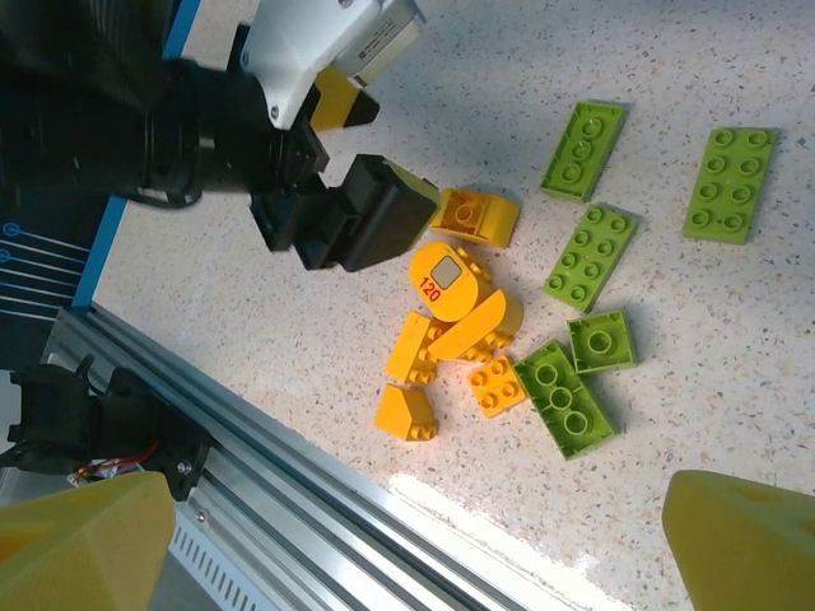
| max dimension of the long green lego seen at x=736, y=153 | 65 mm |
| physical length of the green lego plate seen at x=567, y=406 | 63 mm |
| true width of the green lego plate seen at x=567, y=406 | 31 mm |
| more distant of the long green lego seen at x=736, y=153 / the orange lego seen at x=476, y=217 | the orange lego |
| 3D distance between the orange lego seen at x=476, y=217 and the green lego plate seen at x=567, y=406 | 143 mm |
